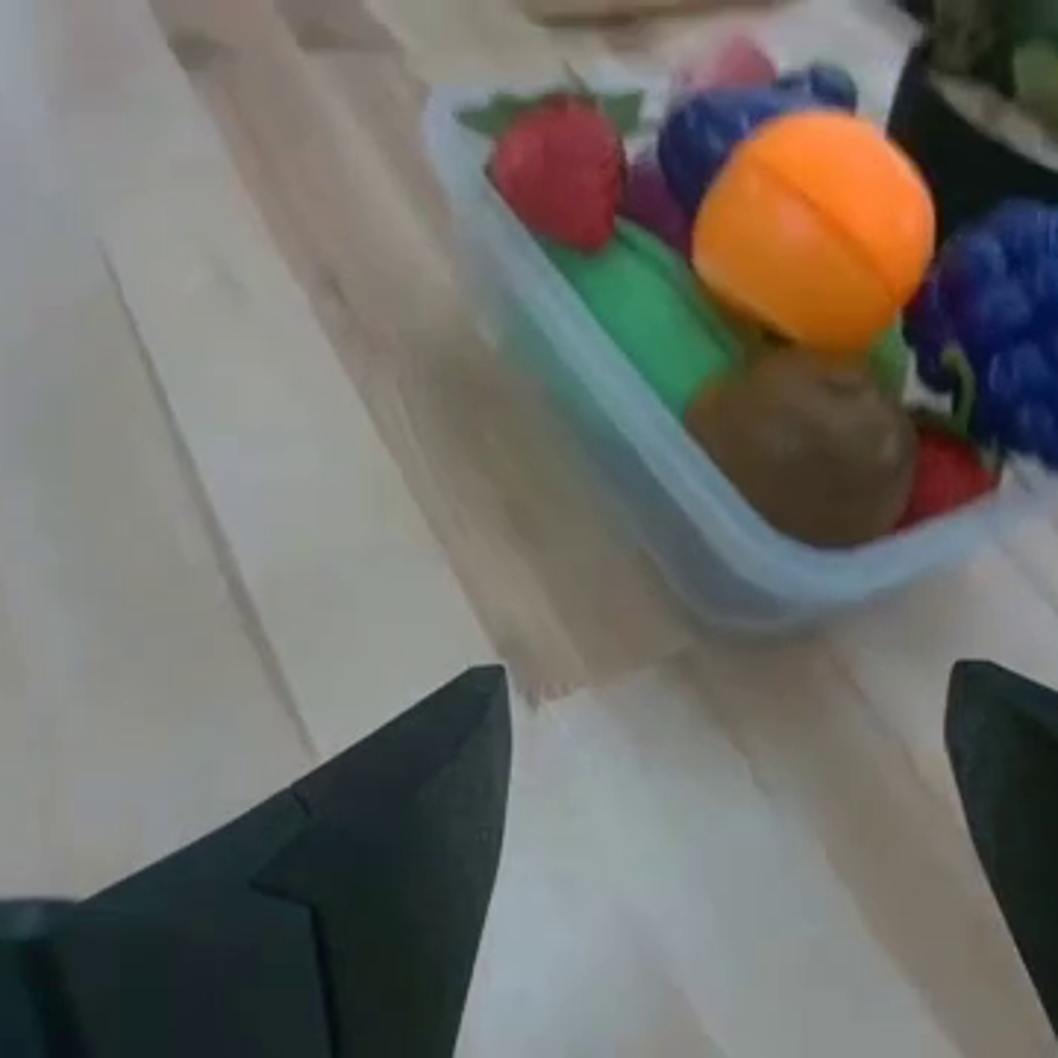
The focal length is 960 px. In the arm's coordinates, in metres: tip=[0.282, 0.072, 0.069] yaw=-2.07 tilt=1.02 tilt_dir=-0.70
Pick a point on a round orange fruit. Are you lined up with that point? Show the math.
Round orange fruit: pixel (815, 227)
Spot straight below the gripper: (546, 915)
Error right in the picture ~ 0.033 m
Error up in the picture ~ 0.122 m
Picture right, in the arm's axes = (cos(yaw), sin(yaw)) = (cos(-2.07), sin(-2.07)) = (-0.479, -0.878)
Picture up, in the arm's axes = (-sin(yaw), cos(yaw)) = (0.878, -0.479)
Move = error right * picture right + error up * picture up = 0.033 * (-0.479, -0.878) + 0.122 * (0.878, -0.479) = (0.091, -0.087) m
Target = tip + move = (0.282, 0.072) + (0.091, -0.087) = (0.373, -0.015) m
Distance to move = sqrt(0.091**2 + (-0.087)**2) = 0.126 m
Lined up (within 0.02 m)? 0.126 >= 0.02, so no
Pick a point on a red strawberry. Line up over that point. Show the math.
Red strawberry: pixel (559, 168)
Spot straight below the gripper: (546, 915)
Error right in the picture ~ -0.019 m
Error up in the picture ~ 0.150 m
Picture right, in the arm's axes = (cos(yaw), sin(yaw)) = (cos(-2.07), sin(-2.07)) = (-0.479, -0.878)
Picture up, in the arm's axes = (-sin(yaw), cos(yaw)) = (0.878, -0.479)
Move = error right * picture right + error up * picture up = -0.019 * (-0.479, -0.878) + 0.150 * (0.878, -0.479) = (0.141, -0.055) m
Target = tip + move = (0.282, 0.072) + (0.141, -0.055) = (0.423, 0.017) m
Distance to move = sqrt(0.141**2 + (-0.055)**2) = 0.151 m
Lined up already (within 0.02 m)? 0.151 >= 0.02, so no
